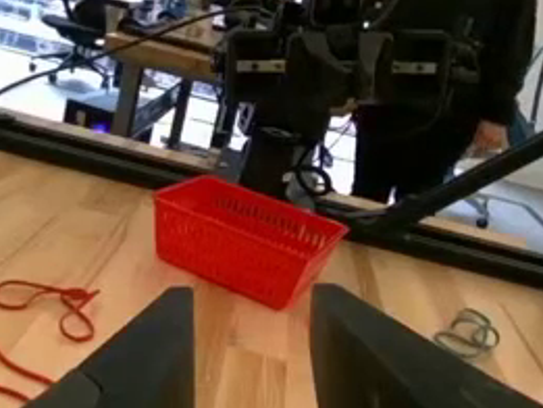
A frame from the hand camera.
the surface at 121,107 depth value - 69 inches
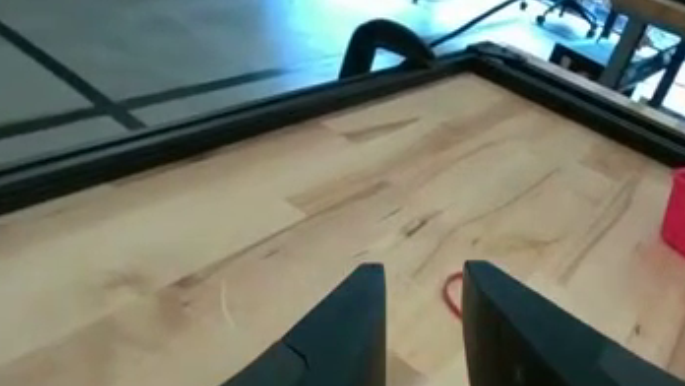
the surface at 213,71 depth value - 106 inches
